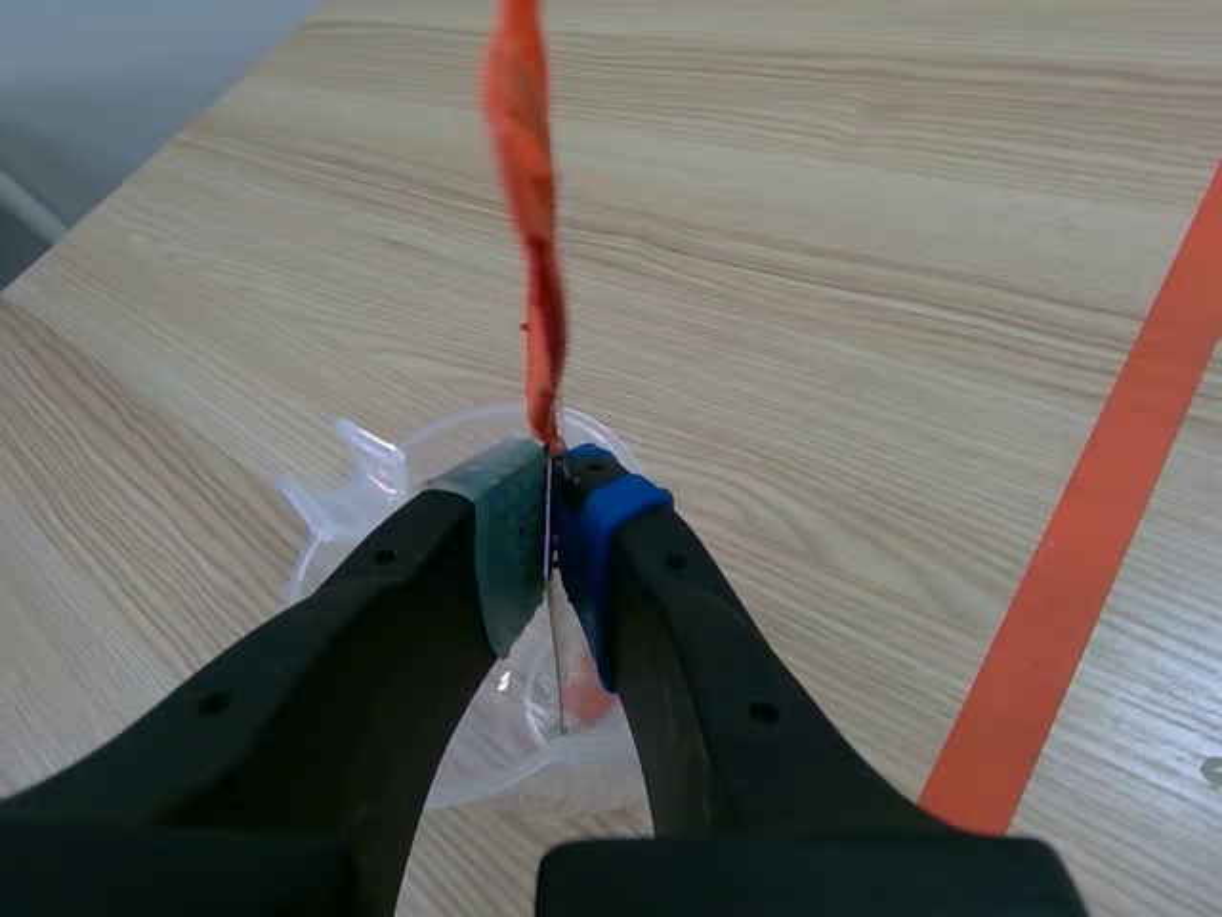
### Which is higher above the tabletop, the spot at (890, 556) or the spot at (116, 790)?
The spot at (116, 790)

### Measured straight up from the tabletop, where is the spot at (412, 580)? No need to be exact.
0.16 m

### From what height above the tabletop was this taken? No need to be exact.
0.22 m

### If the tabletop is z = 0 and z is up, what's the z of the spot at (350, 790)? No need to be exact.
0.16 m

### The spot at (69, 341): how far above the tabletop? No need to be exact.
0.00 m

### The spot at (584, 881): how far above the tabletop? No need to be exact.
0.18 m

